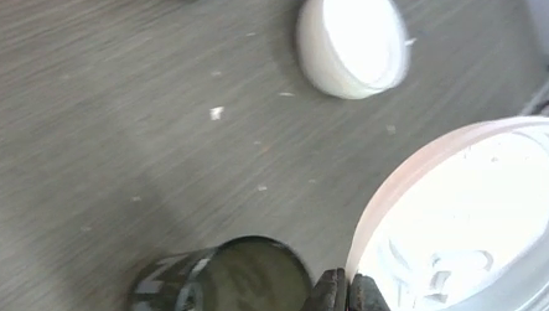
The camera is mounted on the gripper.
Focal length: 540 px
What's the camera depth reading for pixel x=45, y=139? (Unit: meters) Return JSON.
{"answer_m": 0.316}
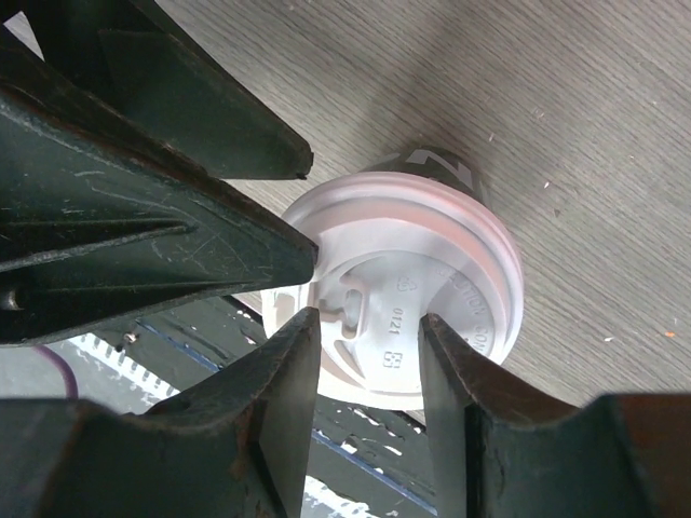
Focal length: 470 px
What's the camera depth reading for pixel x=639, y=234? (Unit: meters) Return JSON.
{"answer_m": 0.212}
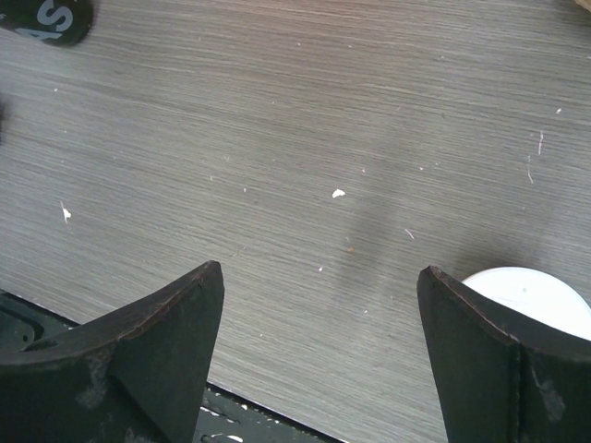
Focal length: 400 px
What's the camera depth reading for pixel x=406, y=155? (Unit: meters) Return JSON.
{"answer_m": 0.305}
